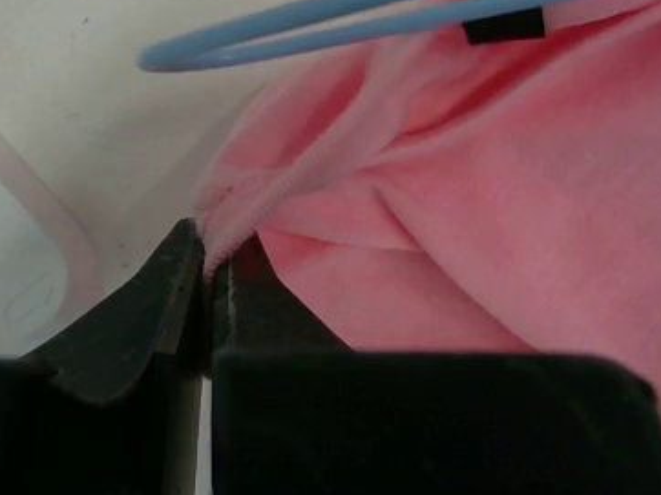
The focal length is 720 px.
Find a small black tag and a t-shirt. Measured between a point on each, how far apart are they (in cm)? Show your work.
Small black tag: pixel (503, 30), depth ≈ 17.0 cm
T-shirt: pixel (526, 240), depth ≈ 17.0 cm
Offset in the image plane ≈ 5.0 cm
Depth offset = 17.0 - 17.0 = 0.0 cm
Total distance = sqrt(offset in the image plane^2 + depth offset^2) = sqrt(5.0^2 + 0.0^2) = 5.0 cm
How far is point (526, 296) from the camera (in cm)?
16.8
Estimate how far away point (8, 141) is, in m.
0.22
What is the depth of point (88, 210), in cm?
22.0
